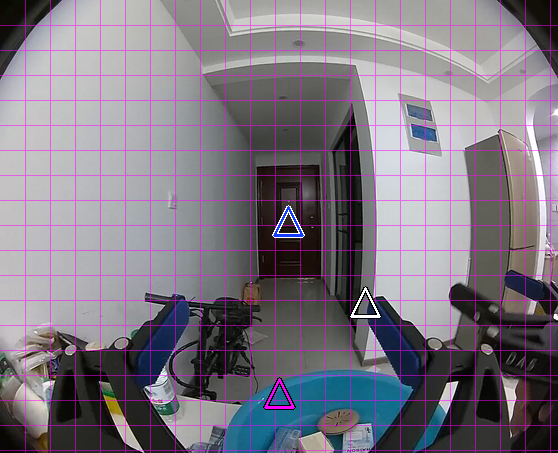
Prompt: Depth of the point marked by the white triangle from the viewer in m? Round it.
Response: 1.5m

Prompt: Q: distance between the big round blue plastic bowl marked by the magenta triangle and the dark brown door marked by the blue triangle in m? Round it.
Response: 3.8m

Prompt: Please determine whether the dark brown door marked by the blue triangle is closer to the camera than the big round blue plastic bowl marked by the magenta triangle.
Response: nope

